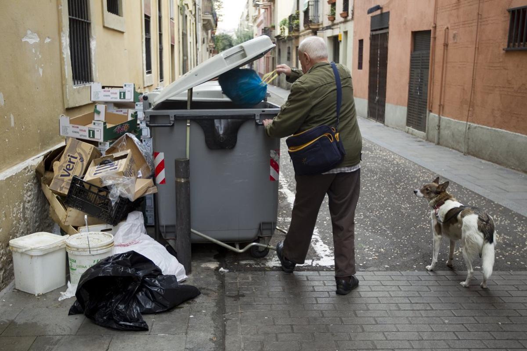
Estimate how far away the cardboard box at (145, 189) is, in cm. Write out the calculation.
Edge pixels: (134, 189), (156, 189)
Actual size: about 19.5 cm
Size in pixels = 156 - 134 = 22 px
Focal length: about 550 px
Distance from the camera = focal length * actual size / size in pixels = 550 * 19.5 / 22 = 487.5 cm
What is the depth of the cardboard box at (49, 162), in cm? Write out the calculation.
Edge pixels: (55, 148), (40, 185)
Actual size: about 36.8 cm
Size in pixels = sqrt((55 - 40)^2 + (185 - 148)^2) = 40 px
Distance from the camera = focal length * actual size / size in pixels = 550 * 36.8 / 40 = 506.0 cm
